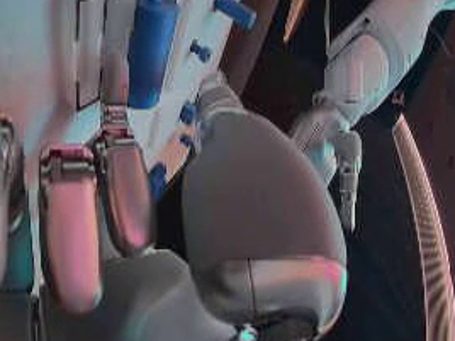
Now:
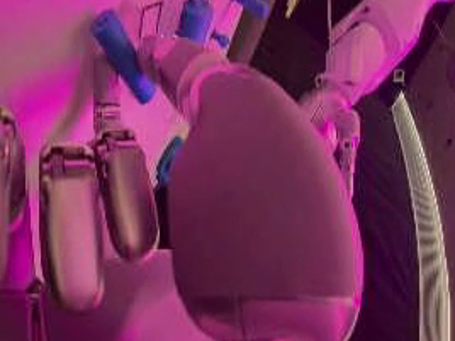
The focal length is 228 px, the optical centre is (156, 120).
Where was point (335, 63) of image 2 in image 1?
[334, 80]
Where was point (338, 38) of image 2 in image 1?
[337, 53]
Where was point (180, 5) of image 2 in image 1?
out of view
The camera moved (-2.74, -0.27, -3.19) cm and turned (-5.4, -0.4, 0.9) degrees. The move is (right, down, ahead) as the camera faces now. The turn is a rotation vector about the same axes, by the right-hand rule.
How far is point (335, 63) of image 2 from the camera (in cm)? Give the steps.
In image 1: (334, 80)
Lens distortion: too large to triangulate
Depth by eye ≈ 31.9 cm
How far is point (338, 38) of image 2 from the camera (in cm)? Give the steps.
In image 1: (337, 53)
Lens distortion: too large to triangulate
Depth by eye ≈ 31.9 cm
